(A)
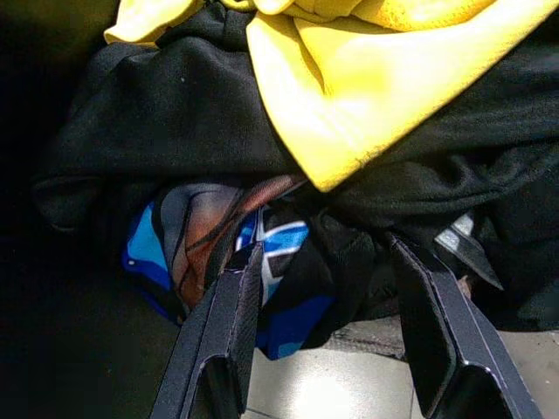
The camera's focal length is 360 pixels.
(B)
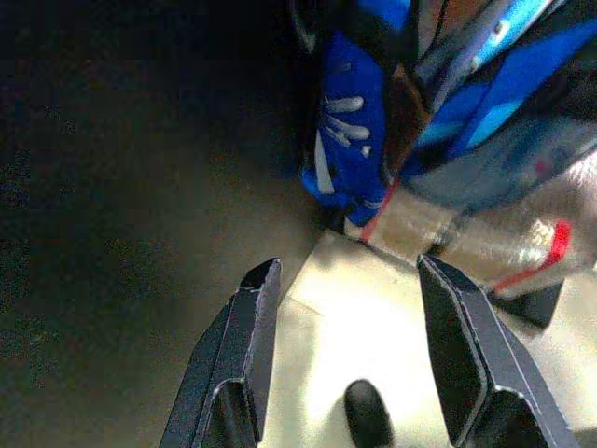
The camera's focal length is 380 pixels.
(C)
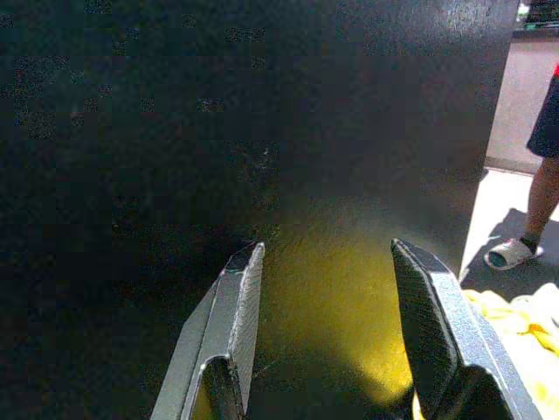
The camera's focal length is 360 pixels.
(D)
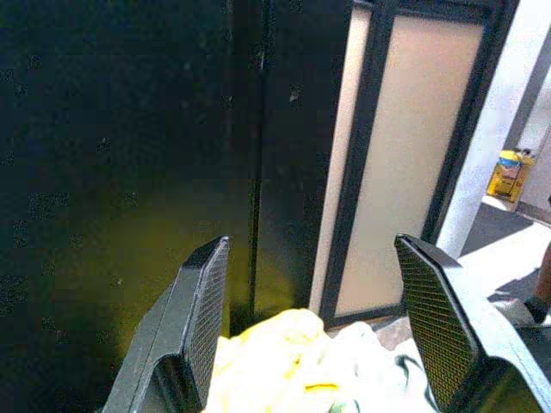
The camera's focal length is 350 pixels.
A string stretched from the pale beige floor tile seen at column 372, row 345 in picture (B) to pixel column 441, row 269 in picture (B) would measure 24 inches.
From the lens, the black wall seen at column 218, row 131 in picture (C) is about 4 inches away.
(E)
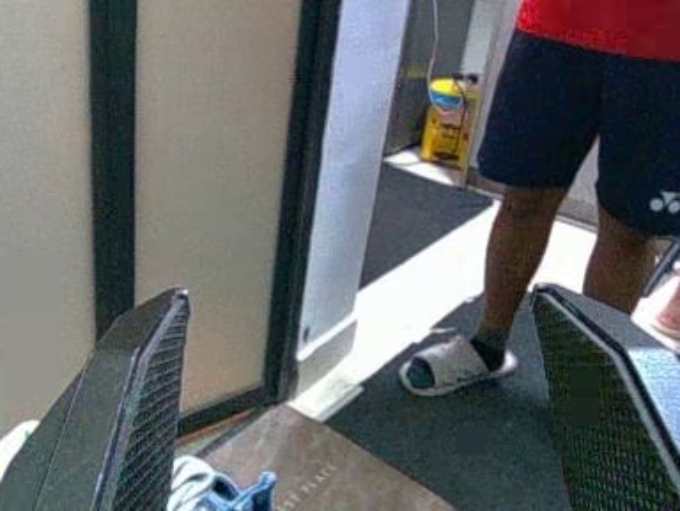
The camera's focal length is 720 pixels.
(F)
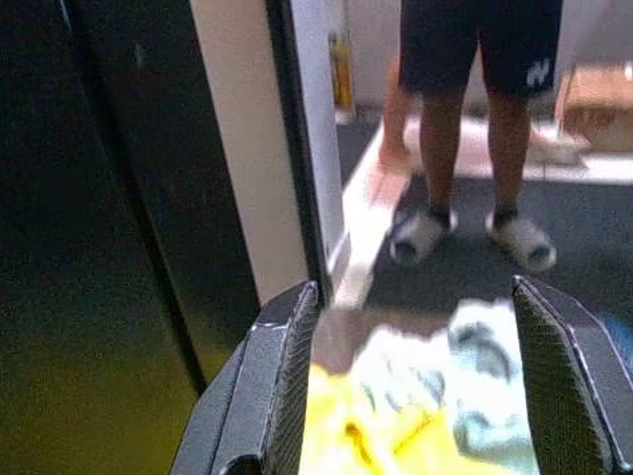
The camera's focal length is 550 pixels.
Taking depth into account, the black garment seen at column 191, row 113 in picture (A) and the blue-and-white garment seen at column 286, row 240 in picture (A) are 2 inches apart.
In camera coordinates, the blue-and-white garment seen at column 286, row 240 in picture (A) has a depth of 5 inches.
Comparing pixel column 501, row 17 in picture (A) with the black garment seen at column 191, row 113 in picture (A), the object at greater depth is the black garment seen at column 191, row 113 in picture (A).
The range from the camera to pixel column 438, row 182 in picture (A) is 4 inches.
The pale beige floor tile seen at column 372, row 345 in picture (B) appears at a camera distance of 27 inches.
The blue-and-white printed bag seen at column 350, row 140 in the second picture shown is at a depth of 11 inches.
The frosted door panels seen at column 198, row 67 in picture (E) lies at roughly 36 inches from the camera.
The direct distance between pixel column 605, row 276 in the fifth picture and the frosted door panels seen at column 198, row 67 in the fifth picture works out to 31 inches.
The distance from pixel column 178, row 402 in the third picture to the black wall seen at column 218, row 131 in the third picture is 3 inches.
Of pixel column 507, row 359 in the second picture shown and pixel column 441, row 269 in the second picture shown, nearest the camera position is pixel column 507, row 359 in the second picture shown.
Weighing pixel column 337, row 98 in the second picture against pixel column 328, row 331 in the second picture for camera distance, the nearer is pixel column 337, row 98 in the second picture.
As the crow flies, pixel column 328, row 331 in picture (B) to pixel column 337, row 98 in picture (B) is 20 inches.
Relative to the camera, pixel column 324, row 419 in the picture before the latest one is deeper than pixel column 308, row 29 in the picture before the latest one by 11 inches.
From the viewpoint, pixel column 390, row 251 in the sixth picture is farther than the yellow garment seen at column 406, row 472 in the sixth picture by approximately 46 inches.
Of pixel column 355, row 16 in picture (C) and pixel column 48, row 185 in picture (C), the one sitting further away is pixel column 355, row 16 in picture (C).
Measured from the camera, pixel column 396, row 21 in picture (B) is 7 inches away.
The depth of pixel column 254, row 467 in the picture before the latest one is 46 inches.
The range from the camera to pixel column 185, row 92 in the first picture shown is 5 inches.
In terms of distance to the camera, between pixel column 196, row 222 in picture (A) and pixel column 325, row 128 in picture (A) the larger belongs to pixel column 196, row 222 in picture (A).
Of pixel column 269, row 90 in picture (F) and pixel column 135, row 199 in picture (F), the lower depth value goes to pixel column 135, row 199 in picture (F).
